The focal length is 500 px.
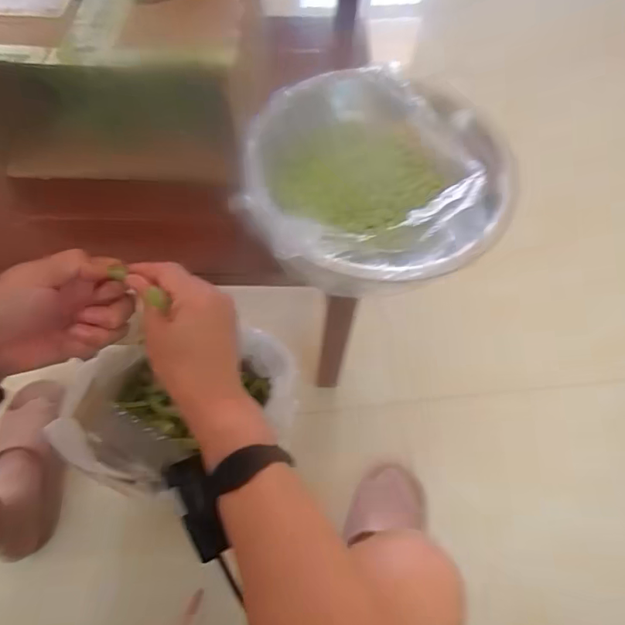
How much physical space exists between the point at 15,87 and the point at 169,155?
5.62 inches

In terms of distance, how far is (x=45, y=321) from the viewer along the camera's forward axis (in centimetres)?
35.5

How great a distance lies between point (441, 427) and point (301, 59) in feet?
1.926

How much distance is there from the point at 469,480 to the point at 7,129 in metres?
0.761

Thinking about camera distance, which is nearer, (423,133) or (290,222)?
(290,222)

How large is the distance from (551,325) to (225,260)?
2.233 ft

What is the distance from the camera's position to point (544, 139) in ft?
4.047

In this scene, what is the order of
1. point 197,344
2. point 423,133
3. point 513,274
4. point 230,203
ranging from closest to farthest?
1. point 197,344
2. point 230,203
3. point 423,133
4. point 513,274

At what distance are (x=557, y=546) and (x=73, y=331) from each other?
2.392 ft

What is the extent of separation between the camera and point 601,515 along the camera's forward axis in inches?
29.69

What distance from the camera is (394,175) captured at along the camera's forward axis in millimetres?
470

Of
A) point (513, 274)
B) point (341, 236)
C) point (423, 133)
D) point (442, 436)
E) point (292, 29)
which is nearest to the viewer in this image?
point (341, 236)

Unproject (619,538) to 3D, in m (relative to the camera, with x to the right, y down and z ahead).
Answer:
(0.435, 0.318, 0.737)

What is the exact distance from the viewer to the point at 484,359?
92.1cm

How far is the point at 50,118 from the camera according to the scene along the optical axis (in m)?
0.461

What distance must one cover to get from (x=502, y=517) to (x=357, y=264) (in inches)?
21.81

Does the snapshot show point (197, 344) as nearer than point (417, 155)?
Yes

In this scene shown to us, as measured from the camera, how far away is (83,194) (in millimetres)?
499

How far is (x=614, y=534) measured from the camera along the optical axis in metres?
0.739

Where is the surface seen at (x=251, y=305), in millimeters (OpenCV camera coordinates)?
(-117, -15, 954)

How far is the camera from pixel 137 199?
499mm

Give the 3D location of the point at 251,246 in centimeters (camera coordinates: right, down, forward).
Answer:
(-6.0, -6.6, 48.8)

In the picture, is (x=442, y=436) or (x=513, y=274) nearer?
(x=442, y=436)
